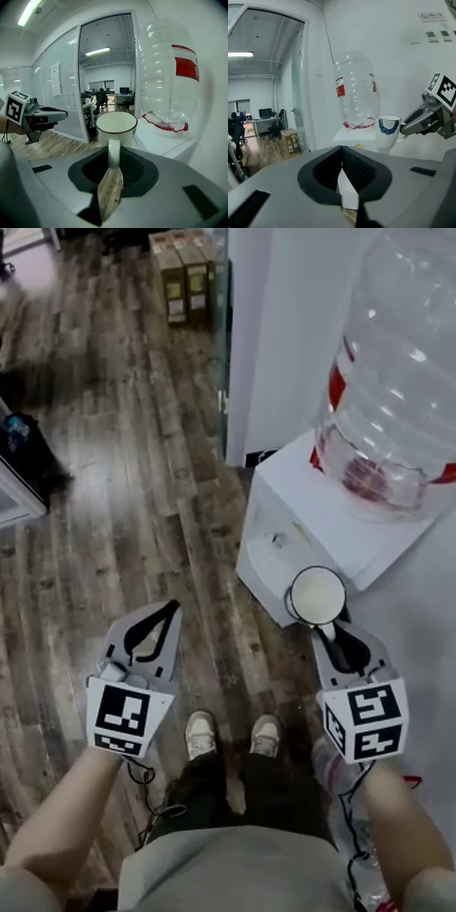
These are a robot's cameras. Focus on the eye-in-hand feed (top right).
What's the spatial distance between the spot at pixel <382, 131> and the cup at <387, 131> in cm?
1.4 centimetres.
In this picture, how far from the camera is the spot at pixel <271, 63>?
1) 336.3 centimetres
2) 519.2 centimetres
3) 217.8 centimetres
3) 217.8 centimetres
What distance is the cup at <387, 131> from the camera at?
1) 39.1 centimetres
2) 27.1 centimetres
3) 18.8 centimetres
3) 18.8 centimetres
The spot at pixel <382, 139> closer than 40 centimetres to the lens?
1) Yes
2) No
1) Yes
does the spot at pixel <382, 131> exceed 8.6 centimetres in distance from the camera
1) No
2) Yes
2) Yes
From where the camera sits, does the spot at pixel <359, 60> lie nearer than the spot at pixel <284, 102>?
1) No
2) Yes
2) Yes
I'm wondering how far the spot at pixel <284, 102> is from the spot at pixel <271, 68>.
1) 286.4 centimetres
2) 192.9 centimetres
2) 192.9 centimetres
